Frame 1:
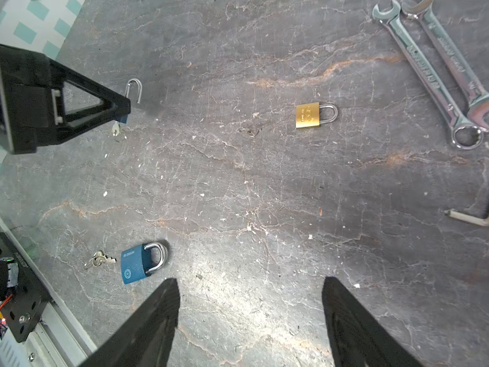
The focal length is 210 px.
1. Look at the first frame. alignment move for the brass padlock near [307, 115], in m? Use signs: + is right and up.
0.062, 0.043
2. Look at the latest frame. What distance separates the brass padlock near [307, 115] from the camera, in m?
0.216
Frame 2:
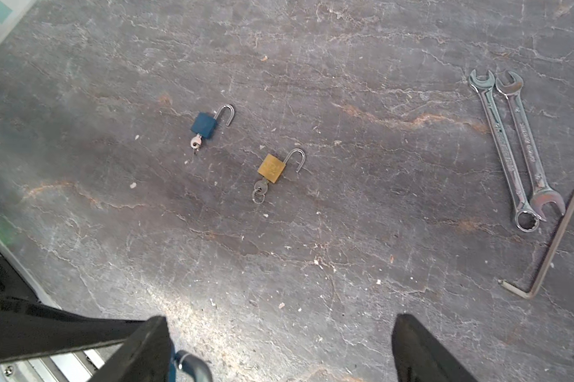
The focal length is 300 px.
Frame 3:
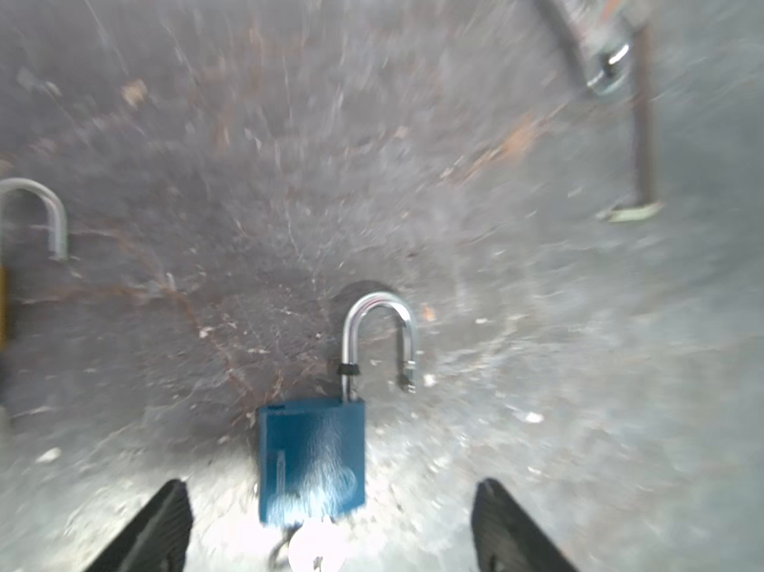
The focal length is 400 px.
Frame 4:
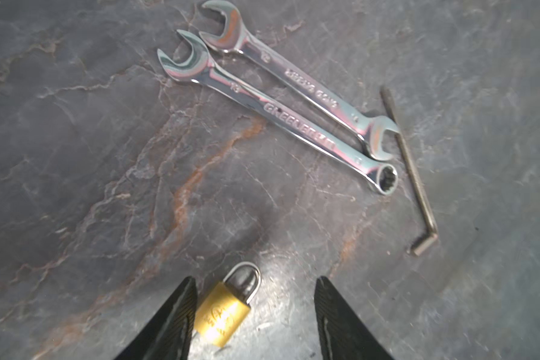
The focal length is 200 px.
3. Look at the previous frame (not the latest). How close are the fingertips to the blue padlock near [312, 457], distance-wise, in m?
0.041
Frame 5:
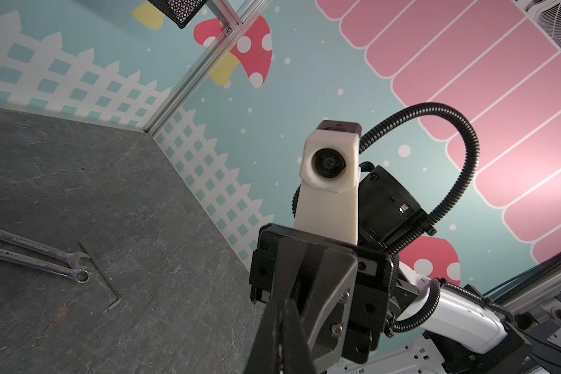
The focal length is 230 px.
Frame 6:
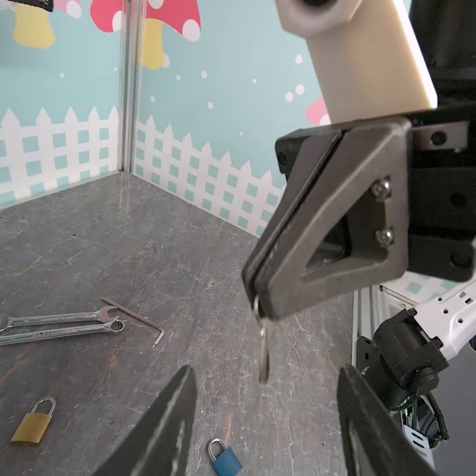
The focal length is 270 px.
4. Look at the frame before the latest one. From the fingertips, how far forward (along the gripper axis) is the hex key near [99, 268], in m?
0.217
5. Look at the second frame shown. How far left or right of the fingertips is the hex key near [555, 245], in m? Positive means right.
0.260
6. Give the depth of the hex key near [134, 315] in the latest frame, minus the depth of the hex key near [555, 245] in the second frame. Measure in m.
0.133
